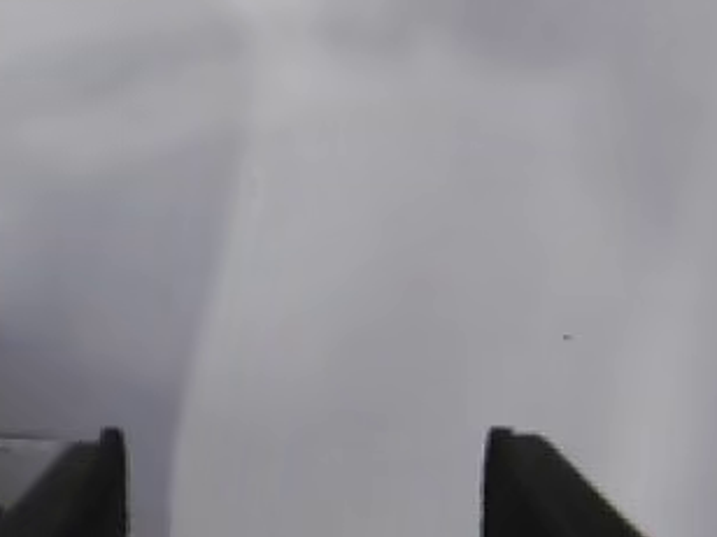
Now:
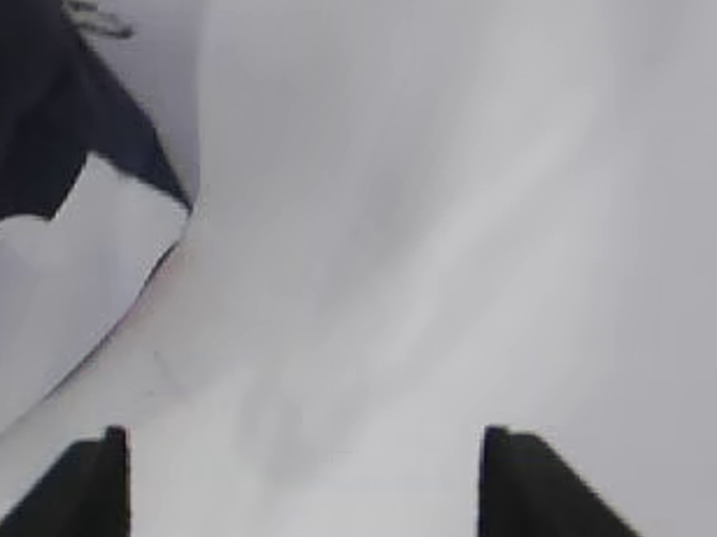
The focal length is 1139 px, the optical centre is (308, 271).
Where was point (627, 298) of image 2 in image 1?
out of view
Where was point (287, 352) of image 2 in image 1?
out of view
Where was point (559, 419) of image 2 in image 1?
out of view
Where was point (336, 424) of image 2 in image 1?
out of view
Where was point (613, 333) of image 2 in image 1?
out of view
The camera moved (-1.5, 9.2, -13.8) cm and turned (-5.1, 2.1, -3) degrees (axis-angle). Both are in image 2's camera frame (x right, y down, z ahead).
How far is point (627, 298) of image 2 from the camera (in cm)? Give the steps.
Same point in image 1: out of view, so can't triangulate
Depth: about 39.5 cm
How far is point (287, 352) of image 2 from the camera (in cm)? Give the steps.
Same point in image 1: out of view, so can't triangulate
Depth: about 40.9 cm
